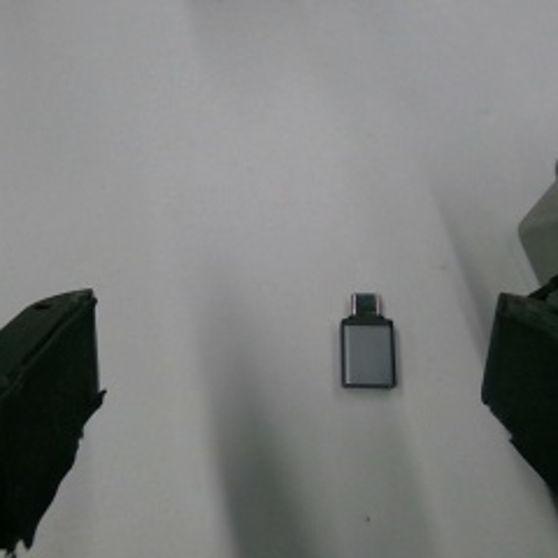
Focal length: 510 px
Tip to tip, the small adapter measures about 3 centimetres.
Seen from the camera, the small adapter lies at a depth of 14 centimetres.
